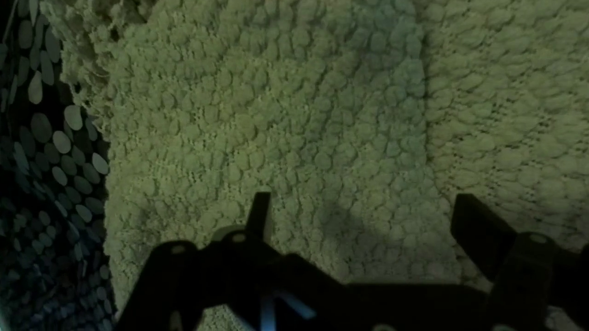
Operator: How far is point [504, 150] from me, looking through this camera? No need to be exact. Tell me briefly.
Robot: Roughly 0.18 meters from the viewpoint.
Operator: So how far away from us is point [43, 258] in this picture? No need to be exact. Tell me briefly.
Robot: Roughly 0.64 meters from the viewpoint.
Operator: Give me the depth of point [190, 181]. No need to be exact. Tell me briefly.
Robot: 0.21 meters, roughly.
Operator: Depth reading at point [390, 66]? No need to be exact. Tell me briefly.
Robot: Somewhere near 0.18 meters.
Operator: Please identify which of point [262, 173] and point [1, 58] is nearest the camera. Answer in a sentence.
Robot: Point [262, 173] is closer to the camera.
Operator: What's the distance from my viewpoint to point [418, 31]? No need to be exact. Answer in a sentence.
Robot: Point [418, 31] sits about 0.17 meters away.
